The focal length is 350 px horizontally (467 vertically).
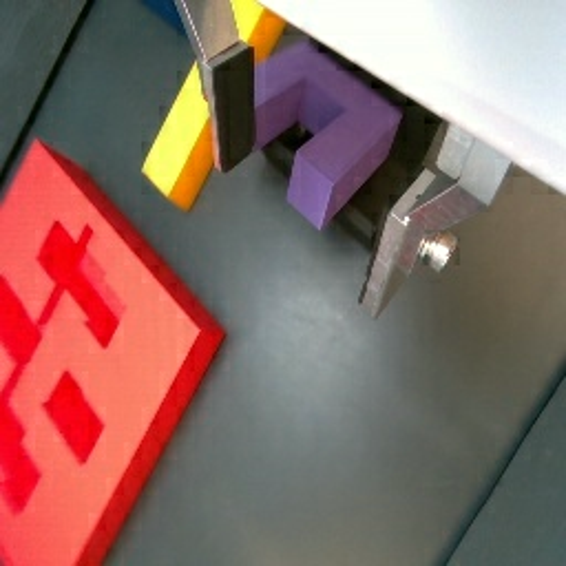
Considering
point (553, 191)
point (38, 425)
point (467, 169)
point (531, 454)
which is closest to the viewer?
point (467, 169)

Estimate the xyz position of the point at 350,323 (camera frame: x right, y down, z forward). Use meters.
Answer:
(0.062, 0.024, 0.289)

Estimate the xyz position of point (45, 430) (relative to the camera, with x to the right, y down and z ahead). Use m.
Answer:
(-0.201, 0.094, 0.298)

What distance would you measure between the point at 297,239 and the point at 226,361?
10.4 centimetres

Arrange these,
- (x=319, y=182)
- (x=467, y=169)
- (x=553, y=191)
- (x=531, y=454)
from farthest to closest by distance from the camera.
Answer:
(x=553, y=191) → (x=531, y=454) → (x=319, y=182) → (x=467, y=169)

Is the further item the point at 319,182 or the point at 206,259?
the point at 206,259

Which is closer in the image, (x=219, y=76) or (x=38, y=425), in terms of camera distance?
(x=219, y=76)

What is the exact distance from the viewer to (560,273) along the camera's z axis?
0.826ft

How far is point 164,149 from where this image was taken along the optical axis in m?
0.31

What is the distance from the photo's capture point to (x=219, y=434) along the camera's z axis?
31.1 centimetres

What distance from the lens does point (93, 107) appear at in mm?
387

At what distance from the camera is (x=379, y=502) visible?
0.886 feet

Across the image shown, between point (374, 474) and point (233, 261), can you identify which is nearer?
point (374, 474)

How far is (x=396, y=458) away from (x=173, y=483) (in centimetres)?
19.9

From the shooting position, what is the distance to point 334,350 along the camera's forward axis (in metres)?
0.29

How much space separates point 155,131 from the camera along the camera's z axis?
361 mm

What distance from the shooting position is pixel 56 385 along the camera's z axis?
31.2cm

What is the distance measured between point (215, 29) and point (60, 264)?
281 millimetres

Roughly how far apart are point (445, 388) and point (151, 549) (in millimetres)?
281

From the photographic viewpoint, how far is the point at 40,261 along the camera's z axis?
322 millimetres

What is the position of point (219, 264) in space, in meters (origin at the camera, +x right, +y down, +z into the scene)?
(-0.053, -0.015, 0.327)

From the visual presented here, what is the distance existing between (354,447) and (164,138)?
0.26 metres

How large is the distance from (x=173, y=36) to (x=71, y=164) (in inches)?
5.80
